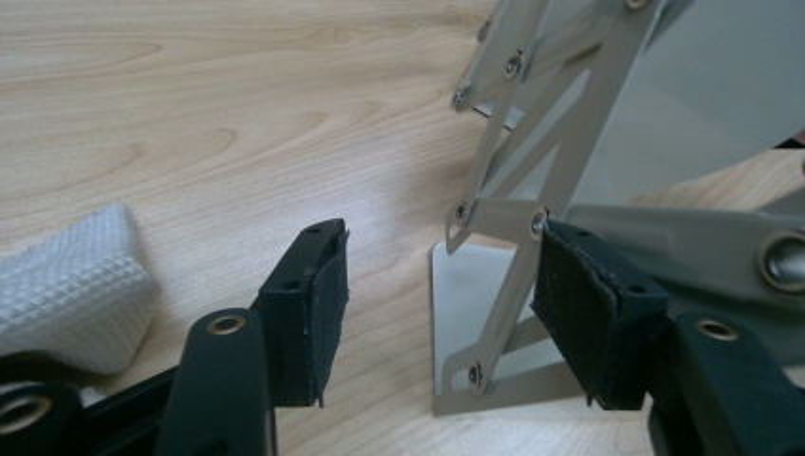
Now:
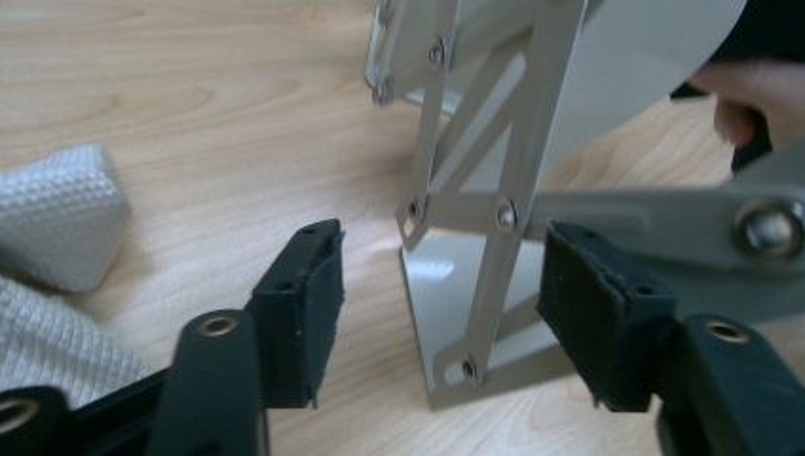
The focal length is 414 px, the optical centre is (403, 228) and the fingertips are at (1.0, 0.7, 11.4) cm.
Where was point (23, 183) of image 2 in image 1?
[51, 287]
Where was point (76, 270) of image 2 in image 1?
[108, 355]
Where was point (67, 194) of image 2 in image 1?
[96, 289]
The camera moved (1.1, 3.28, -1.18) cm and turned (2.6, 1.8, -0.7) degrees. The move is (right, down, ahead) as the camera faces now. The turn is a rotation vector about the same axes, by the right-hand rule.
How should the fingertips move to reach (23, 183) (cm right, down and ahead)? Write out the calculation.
In image 1: (51, 287)
Lens distortion: small
With the camera's turn undone = (51, 287) rotated by (-2.6, -1.8, 0.7) degrees = (24, 304)
Parallax in y = 304 − 183 = 121 px
Pixels from centre = 304 − 228 = 76 px
Depth = (focal length × move down − pixels from centre × move ahead) ÷ parallax = (414 × 3.28 − 76 × (-1.18)) ÷ 121 = (1357.92 − (-89.68)) ÷ 121 = 1447.6 ÷ 121 = 12.0 cm
Right of the camera = (x − centre x) × depth ÷ focal length = (23 − 403) × 12.0 ÷ 414 = -11.0 cm
Down from the camera = (y − centre y) × depth ÷ focal length = (183 − 228) × 12.0 ÷ 414 = -1.3 cm
Offset = (right, down, depth) − fingertips = (-11.0, -1.3, 12.0) − (1.0, 0.7, 11.4) = (-12.0, -2.0, 0.6) cm
Between the fingers? no
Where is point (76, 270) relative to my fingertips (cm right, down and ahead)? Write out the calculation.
In image 1: (108, 355)
Lens distortion: small
With the camera's turn undone = (108, 355) rotated by (-2.6, -1.8, 0.7) degrees = (81, 375)
Parallax in y = 375 − 270 = 105 px
Pixels from centre = 375 − 228 = 147 px
Depth = (focal length × move down − pixels from centre × move ahead) ÷ parallax = (414 × 3.28 − 147 × (-1.18)) ÷ 105 = (1357.92 − (-173.46)) ÷ 105 = 1531.38 ÷ 105 = 14.6 cm
Right of the camera ≈ -11.7 cm
Down from the camera ≈ 1.5 cm
Offset = (right, down, depth) − fingertips = (-11.7, 1.5, 14.6) − (1.0, 0.7, 11.4) = (-12.7, 0.8, 3.2) cm
Between the fingers? no
